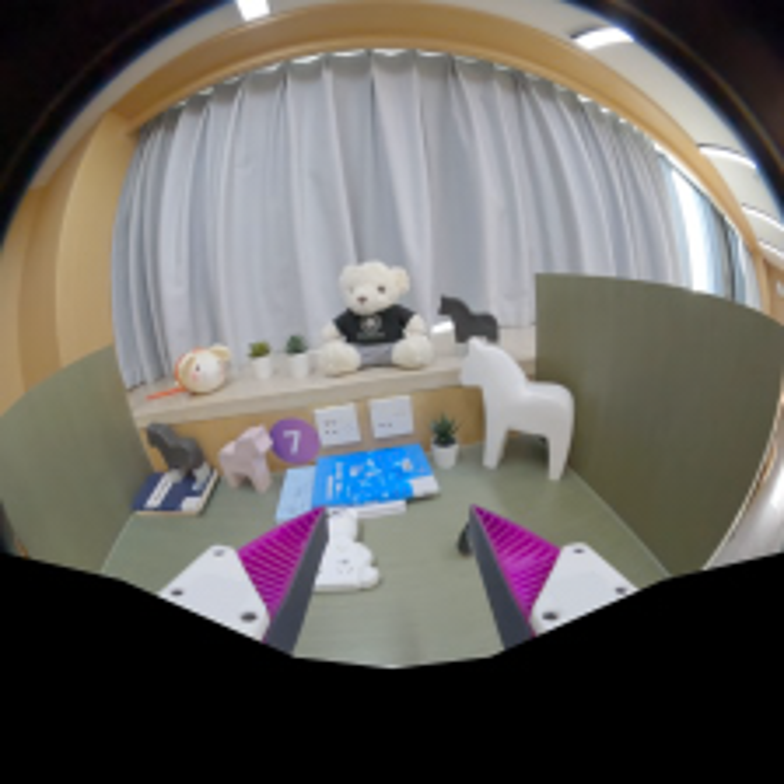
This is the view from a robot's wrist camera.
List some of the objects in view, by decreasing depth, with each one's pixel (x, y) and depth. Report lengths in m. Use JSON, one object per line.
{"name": "small potted plant", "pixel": [260, 362], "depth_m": 0.710}
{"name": "dark gray horse figurine", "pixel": [467, 323], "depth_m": 0.681}
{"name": "small potted plant", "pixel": [295, 348], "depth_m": 0.679}
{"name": "round plush toy", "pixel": [376, 330], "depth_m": 0.668}
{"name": "purple round sign", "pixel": [295, 442], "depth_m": 0.652}
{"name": "round plush toy", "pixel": [201, 369], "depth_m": 0.626}
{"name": "small potted plant", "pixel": [442, 449], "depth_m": 0.620}
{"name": "blue book", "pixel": [379, 474], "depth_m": 0.595}
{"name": "pink elephant figurine", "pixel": [243, 460], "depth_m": 0.573}
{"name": "dark gray horse figurine", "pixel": [183, 456], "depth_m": 0.557}
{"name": "white horse figurine", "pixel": [512, 404], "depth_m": 0.536}
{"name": "blue book", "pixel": [162, 495], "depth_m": 0.535}
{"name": "white bear figurine", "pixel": [344, 565], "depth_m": 0.378}

